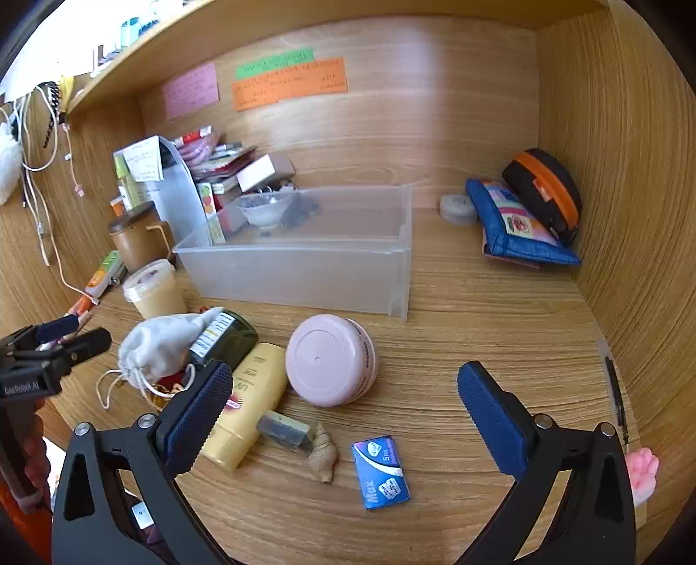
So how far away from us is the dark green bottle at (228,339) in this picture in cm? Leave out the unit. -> 19.4
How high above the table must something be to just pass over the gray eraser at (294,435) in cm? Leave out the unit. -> 2.5
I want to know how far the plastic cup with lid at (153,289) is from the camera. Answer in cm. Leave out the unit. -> 22.8
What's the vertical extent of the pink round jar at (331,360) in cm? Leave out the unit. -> 5.9
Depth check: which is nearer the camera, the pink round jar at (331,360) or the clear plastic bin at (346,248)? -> pink round jar
